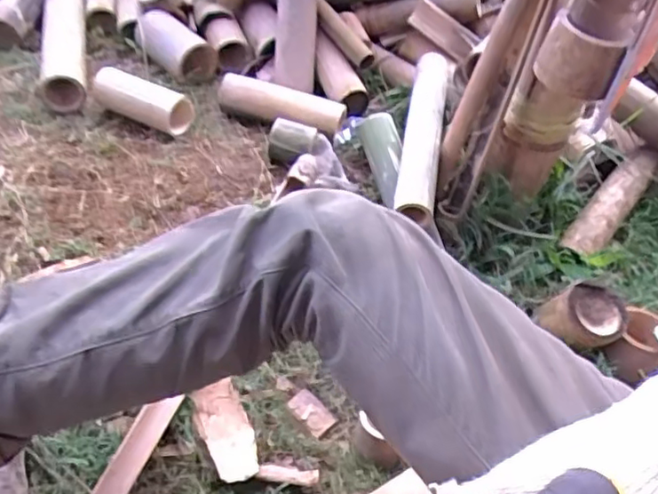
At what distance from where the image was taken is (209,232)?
0.542m

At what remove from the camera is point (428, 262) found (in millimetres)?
488

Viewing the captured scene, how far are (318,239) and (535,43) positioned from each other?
17.43 inches

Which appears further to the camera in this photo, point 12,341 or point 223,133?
point 223,133

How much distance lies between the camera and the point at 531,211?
2.918 feet

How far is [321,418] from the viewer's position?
2.424 feet

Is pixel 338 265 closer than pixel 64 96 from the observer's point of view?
Yes

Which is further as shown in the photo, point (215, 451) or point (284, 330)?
point (215, 451)

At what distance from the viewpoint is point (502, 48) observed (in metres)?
0.784

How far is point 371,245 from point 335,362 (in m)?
0.095

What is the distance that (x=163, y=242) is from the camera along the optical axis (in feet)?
1.810

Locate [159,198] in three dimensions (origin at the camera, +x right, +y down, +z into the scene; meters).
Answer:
(-0.237, -0.068, 0.881)

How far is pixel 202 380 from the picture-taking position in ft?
1.661

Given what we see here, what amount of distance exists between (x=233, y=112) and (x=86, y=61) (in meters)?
0.292

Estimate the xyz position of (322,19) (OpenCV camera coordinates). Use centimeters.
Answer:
(-1.1, -42.0, 116.6)

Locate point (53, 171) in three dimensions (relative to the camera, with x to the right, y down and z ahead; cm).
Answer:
(-38.4, -10.6, 88.0)

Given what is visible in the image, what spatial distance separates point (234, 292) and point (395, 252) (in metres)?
0.129

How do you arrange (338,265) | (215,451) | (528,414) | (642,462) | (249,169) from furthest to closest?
(249,169), (215,451), (338,265), (528,414), (642,462)

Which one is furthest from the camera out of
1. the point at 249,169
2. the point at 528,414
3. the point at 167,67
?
the point at 167,67

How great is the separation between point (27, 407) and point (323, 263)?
246 millimetres

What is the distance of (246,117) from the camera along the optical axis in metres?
1.044

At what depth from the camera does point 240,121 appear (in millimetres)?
1027

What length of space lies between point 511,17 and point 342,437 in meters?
0.536
